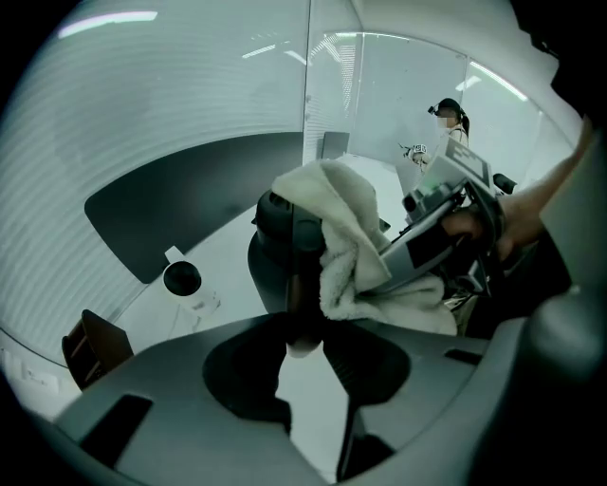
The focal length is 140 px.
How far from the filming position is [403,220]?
53.4 cm

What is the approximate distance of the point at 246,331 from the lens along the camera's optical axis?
6.2 centimetres

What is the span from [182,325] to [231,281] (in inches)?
5.74

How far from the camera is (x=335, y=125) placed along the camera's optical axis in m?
0.934

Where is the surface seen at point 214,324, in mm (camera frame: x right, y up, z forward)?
(-177, -161, 235)

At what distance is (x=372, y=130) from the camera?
1.251m

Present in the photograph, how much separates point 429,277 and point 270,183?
0.598 meters

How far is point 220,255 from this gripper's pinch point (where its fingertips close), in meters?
0.340

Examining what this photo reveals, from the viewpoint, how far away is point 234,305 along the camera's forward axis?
270mm

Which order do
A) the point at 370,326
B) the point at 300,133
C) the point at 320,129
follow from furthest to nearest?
the point at 320,129 → the point at 300,133 → the point at 370,326

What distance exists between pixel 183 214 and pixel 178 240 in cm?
6.9

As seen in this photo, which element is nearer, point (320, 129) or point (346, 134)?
point (320, 129)

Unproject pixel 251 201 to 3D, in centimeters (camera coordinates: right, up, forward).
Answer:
(-19.6, 15.6, 51.0)

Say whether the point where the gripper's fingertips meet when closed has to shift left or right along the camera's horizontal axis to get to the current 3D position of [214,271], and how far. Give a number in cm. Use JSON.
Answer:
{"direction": "left", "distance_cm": 22.9}

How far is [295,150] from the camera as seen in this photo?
609mm

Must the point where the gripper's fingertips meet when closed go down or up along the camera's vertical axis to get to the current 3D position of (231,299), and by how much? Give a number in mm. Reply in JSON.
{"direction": "down", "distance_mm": 68}

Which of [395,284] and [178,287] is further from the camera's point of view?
[178,287]

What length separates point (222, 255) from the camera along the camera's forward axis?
0.357 meters

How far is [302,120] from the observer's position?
1.946ft

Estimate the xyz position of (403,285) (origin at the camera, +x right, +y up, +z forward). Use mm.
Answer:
(72, -31, 89)

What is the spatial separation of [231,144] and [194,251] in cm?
32.1

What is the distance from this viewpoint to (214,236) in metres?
0.402

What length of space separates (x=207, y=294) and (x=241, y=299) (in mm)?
72

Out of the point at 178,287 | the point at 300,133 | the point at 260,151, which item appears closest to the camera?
the point at 178,287

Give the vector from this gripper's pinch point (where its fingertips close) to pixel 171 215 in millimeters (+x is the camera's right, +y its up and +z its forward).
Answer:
(-320, 117, 153)

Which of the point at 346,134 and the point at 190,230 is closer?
the point at 190,230
